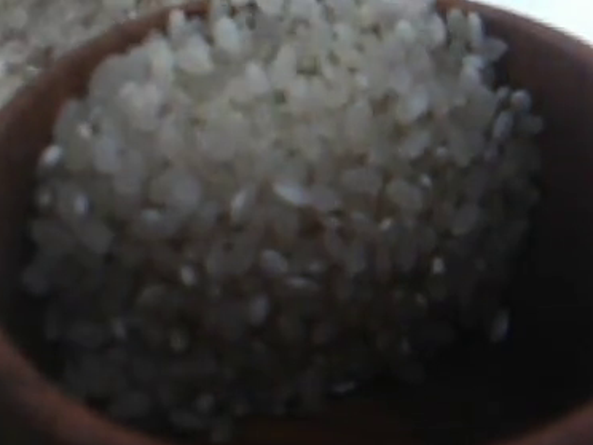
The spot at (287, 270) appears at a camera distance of 9 cm.
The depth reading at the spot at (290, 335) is 9 cm.
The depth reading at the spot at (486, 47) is 10 cm.
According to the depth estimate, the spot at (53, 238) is 9 cm from the camera.
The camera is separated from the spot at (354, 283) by 10 cm.
